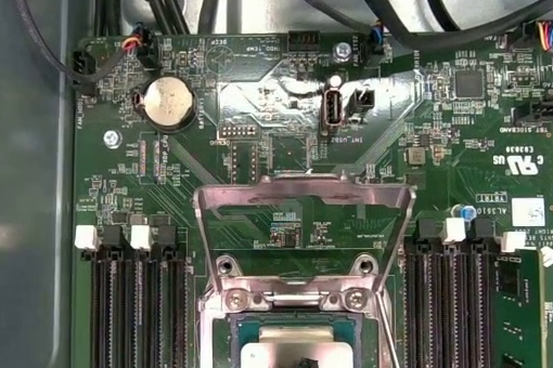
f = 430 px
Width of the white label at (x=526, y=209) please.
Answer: 1.3 cm
